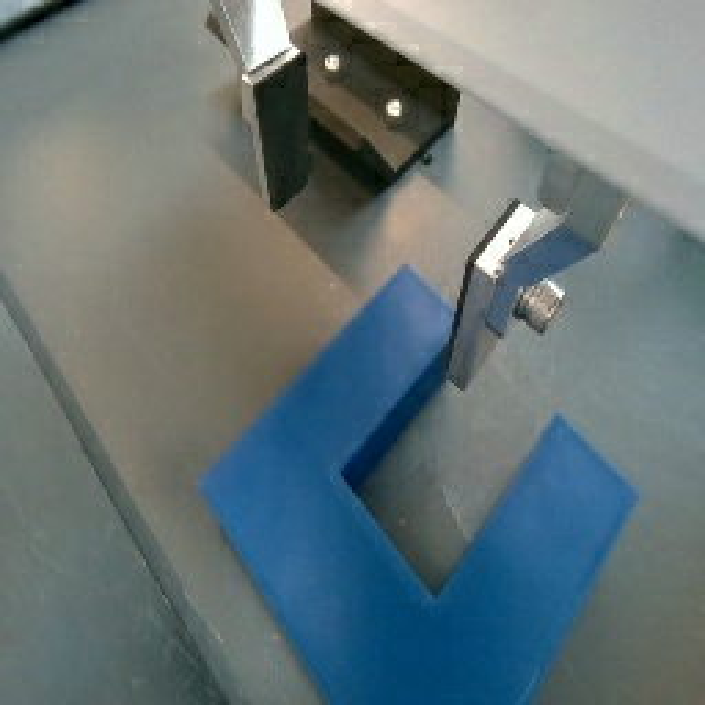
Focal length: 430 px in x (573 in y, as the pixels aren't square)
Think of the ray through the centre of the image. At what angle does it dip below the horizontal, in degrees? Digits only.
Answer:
57
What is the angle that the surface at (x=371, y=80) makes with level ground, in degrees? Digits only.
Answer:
0
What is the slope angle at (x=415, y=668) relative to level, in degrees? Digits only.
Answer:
3
